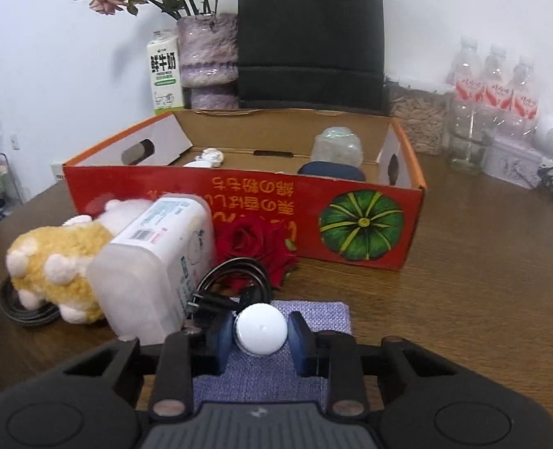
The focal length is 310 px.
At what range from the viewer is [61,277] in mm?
139

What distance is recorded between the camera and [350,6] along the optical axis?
37.9 cm

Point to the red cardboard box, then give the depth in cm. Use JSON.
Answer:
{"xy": [357, 225], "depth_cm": 20.7}

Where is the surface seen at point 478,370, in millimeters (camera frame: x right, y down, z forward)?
(127, 87, 142)

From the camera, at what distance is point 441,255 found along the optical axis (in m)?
0.24

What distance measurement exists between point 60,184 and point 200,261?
0.39m

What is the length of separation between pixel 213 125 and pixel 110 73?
0.57 metres

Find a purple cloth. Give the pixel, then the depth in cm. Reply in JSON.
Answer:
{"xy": [317, 314], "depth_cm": 18.4}

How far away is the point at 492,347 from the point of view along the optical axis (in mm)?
155

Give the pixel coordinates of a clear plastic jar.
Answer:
[161, 266]

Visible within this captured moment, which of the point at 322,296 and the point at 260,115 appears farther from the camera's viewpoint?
the point at 260,115

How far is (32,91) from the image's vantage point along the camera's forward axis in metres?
0.87

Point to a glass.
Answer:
[466, 148]

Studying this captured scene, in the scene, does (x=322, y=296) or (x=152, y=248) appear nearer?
(x=152, y=248)

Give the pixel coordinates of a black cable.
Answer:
(237,278)

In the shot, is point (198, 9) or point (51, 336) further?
point (198, 9)

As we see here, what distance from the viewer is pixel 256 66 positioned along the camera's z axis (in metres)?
0.49

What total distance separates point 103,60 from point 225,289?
883 mm

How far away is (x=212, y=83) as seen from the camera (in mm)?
525

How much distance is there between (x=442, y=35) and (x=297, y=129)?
1.190 ft

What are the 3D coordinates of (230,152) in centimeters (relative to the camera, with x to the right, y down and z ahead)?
(-6.8, -11.0, 45.0)

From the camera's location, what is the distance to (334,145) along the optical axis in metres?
0.34

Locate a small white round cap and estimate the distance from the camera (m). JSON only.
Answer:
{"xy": [262, 330], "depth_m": 0.147}
